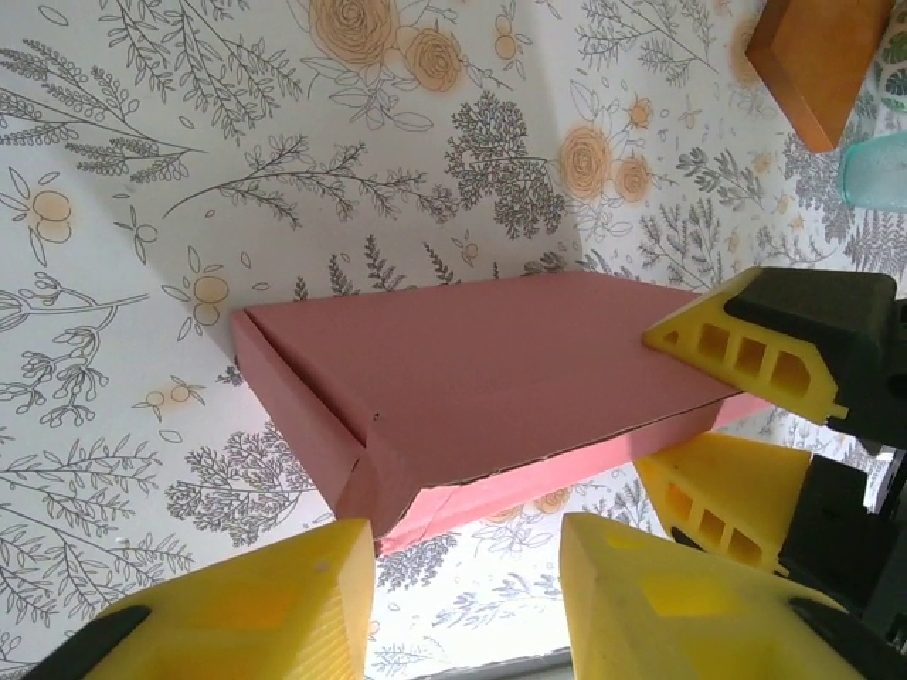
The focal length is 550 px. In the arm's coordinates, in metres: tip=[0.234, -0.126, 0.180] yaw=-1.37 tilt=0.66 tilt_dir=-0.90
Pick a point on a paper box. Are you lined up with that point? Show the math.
Paper box: at (442, 407)
Going straight down, the gripper lands at: (393, 486)
Offset right in the picture ≈ 0.021 m
Offset up in the picture ≈ 0.010 m
Picture right, in the arm's axes = (cos(yaw), sin(yaw)) = (cos(-1.37), sin(-1.37)) = (0.199, -0.980)
Picture up, in the arm's axes = (-sin(yaw), cos(yaw)) = (0.980, 0.199)
Move = offset right · picture right + offset up · picture up = 0.021 · (0.199, -0.980) + 0.010 · (0.980, 0.199) = (0.014, -0.019) m
Target = tip + move = (0.234, -0.126) + (0.014, -0.019) = (0.248, -0.145) m
Length of the move = √(0.014² + (-0.019)²) = 0.024 m
Lined up (within 0.02 m)? 0.024 ≥ 0.02, so no
